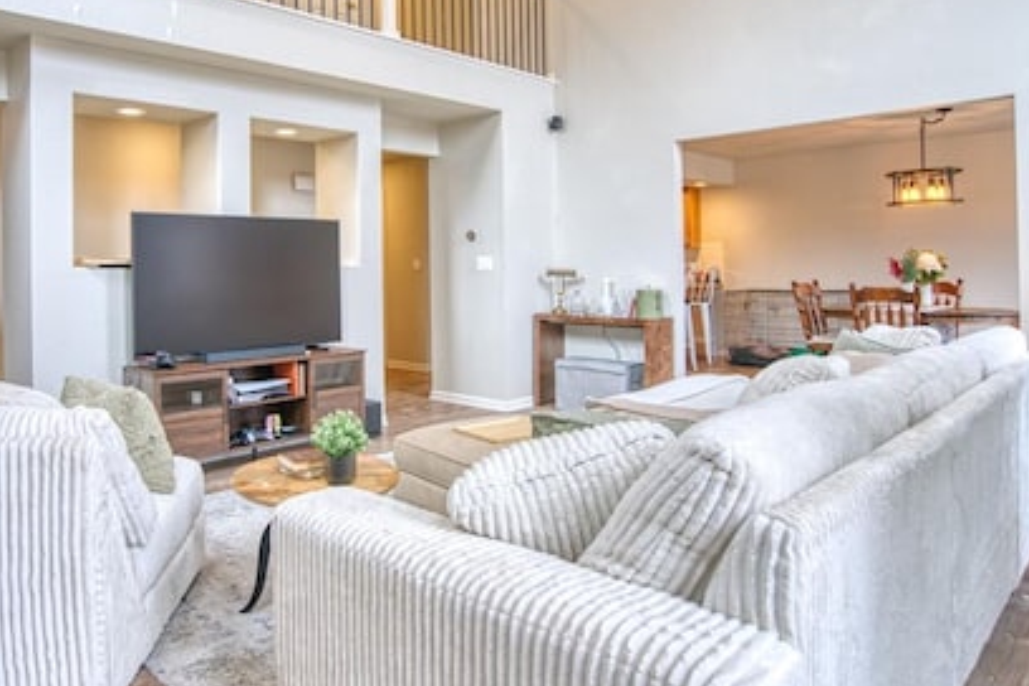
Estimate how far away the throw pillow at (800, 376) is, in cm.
231.4
